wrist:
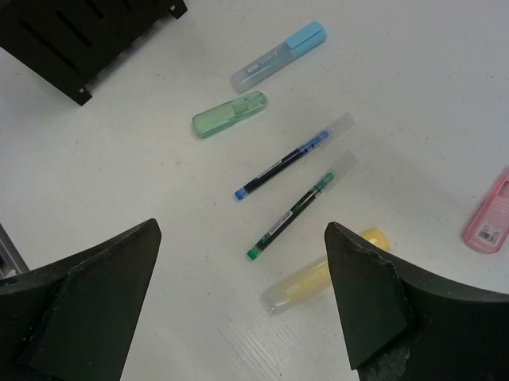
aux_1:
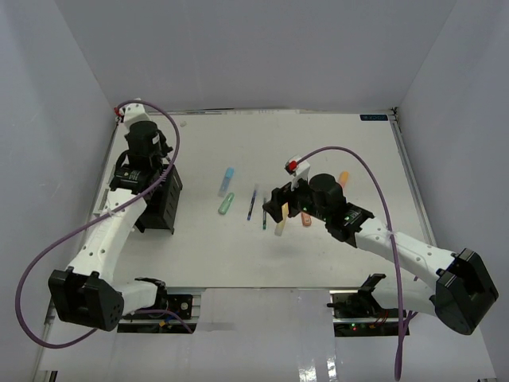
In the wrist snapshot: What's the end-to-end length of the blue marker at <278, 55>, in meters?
It's about 0.119 m long.

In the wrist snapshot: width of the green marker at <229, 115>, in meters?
Approximately 0.026 m.

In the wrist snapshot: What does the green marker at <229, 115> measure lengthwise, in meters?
Probably 0.087 m.

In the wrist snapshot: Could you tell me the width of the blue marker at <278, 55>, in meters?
Close to 0.023 m.

